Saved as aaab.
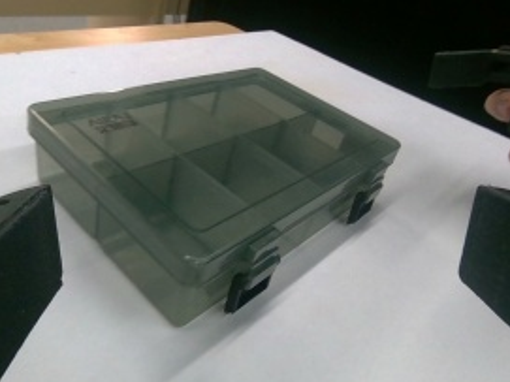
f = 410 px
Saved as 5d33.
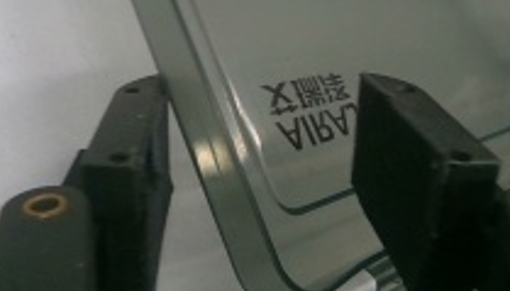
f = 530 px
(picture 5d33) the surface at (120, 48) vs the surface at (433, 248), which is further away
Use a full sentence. For the surface at (120, 48) versus the surface at (433, 248), the deeper object is the surface at (120, 48).
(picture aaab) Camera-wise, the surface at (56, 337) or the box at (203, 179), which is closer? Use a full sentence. Comparing the surface at (56, 337) with the box at (203, 179), the nearer to the camera is the surface at (56, 337).
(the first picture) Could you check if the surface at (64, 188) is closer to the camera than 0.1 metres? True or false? False
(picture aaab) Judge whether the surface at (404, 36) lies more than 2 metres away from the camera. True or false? False
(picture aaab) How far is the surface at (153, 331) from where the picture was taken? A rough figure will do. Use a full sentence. The depth of the surface at (153, 331) is 0.17 metres.
